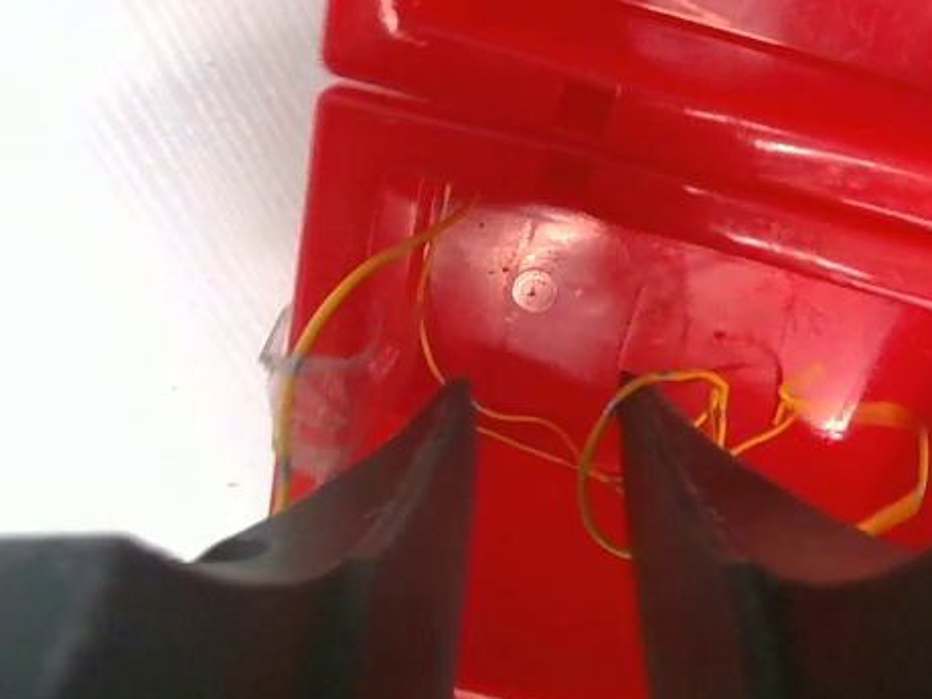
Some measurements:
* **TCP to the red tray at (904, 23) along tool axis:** 7 cm
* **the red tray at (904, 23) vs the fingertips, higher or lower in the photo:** Higher
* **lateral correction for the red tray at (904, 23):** Right
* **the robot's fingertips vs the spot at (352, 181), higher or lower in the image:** Lower
